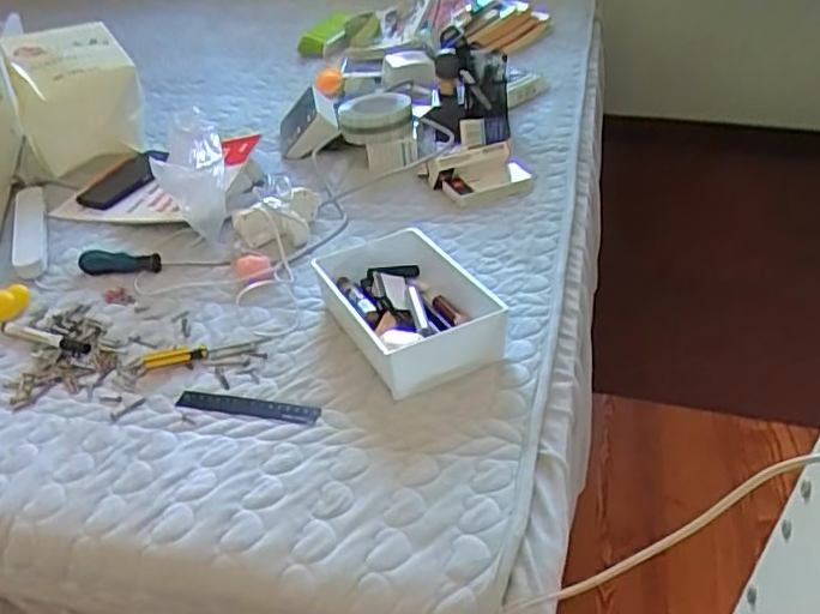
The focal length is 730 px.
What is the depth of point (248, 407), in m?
0.757
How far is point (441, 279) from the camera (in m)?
0.799
